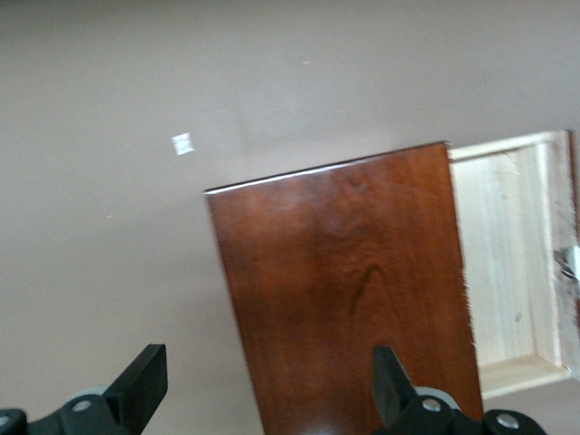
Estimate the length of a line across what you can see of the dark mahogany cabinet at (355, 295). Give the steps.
Physical span ≈ 25.3 cm
Endpoints: (233, 312), (464, 280)
Span in pixels = √((464 − 233)² + (312 − 280)²) = 233 px
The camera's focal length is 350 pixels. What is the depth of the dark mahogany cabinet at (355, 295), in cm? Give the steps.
Depth = focal length × physical span ÷ span in pixels = 350 × 25.3 ÷ 233 = 38.0 cm
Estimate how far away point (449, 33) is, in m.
0.549
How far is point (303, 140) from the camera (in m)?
0.559
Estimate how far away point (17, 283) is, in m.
0.569
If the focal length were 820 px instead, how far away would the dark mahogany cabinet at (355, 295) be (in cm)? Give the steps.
Depth = focal length × physical span ÷ span in pixels = 820 × 25.3 ÷ 233 = 89.0 cm
